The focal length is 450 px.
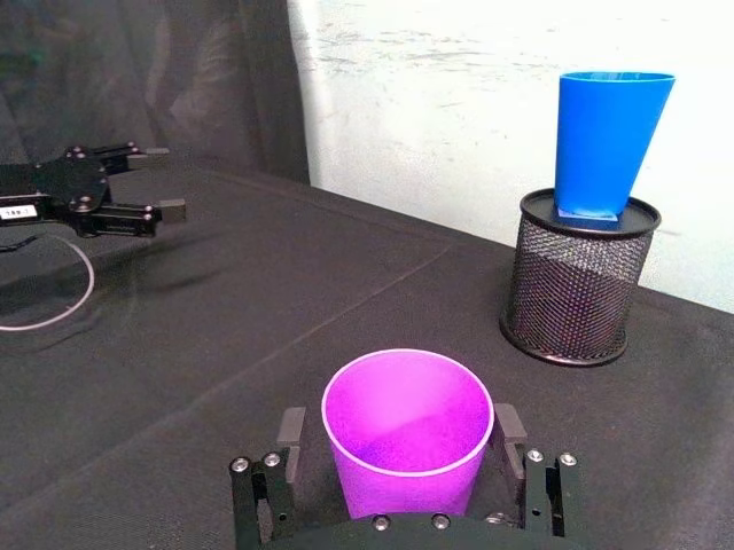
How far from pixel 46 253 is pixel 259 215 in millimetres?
235

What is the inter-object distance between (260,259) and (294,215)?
0.388 ft

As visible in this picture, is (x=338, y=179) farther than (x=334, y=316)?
Yes

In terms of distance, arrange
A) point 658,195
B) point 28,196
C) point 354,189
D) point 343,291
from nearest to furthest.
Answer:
point 28,196 < point 343,291 < point 658,195 < point 354,189

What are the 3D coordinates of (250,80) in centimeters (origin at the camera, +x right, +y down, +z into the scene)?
(-22.0, -37.1, 85.5)

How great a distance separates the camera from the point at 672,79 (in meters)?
0.24

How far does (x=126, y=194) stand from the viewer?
2.172 ft

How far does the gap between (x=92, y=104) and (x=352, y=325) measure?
2.113 ft

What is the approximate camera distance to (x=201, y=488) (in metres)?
0.23

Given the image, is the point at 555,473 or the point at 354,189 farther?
the point at 354,189

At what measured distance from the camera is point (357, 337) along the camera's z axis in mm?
342

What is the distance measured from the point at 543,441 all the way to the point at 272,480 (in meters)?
0.17

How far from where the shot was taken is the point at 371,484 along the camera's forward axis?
5.43 inches

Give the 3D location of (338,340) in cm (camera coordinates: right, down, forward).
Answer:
(-2.0, 4.9, 33.9)

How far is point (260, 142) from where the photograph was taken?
90.6cm

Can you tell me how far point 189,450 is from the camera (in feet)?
0.83

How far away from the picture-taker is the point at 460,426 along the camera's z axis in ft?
0.63

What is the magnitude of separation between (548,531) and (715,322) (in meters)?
0.31

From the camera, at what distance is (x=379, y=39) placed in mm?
827

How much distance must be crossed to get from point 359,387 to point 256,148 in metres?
0.81

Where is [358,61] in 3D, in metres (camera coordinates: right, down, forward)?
(-0.015, -0.421, 0.881)

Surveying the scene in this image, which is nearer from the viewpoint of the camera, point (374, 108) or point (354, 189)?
point (374, 108)

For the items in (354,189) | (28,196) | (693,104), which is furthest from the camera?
(354,189)
